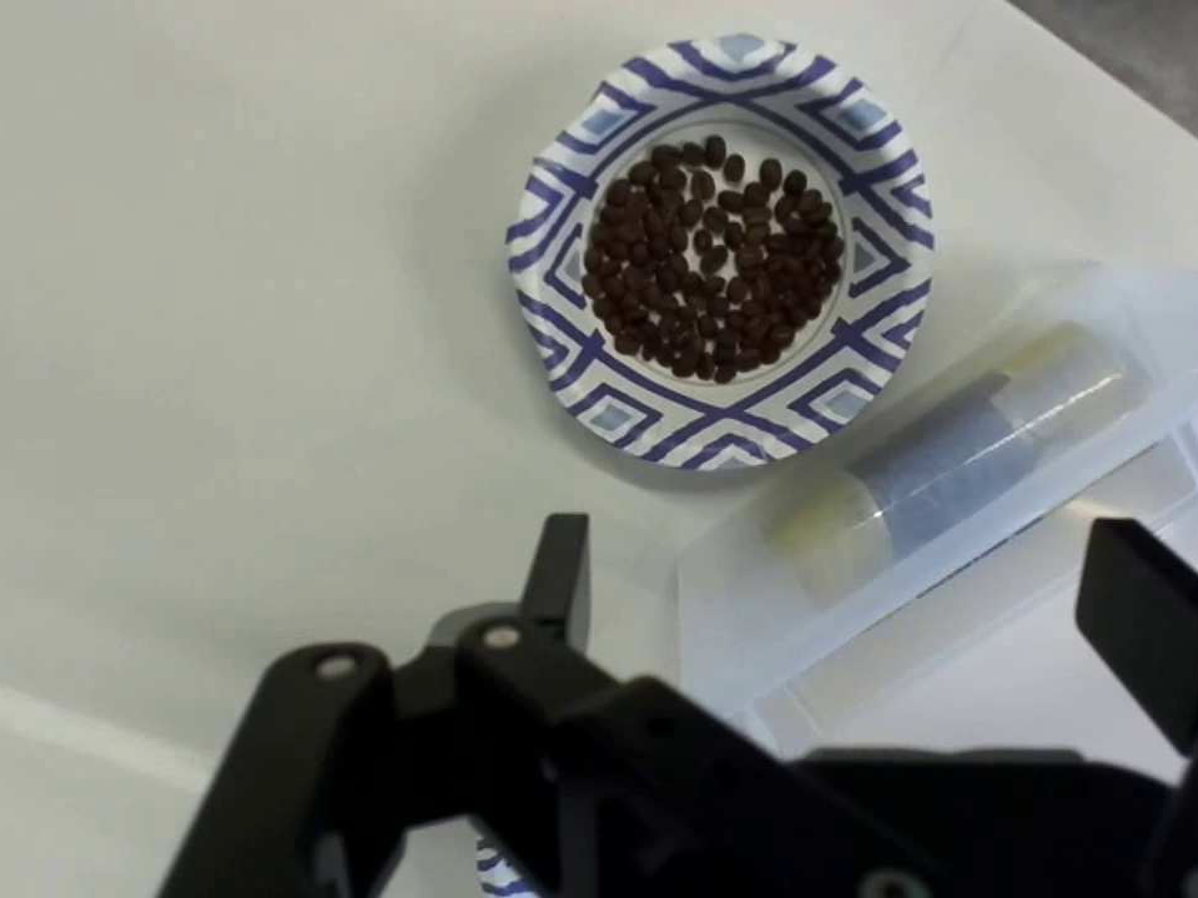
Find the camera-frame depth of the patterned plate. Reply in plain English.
From where the picture was taken, the patterned plate is about 0.309m away.
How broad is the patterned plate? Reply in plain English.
For the patterned plate, the width is 0.142m.
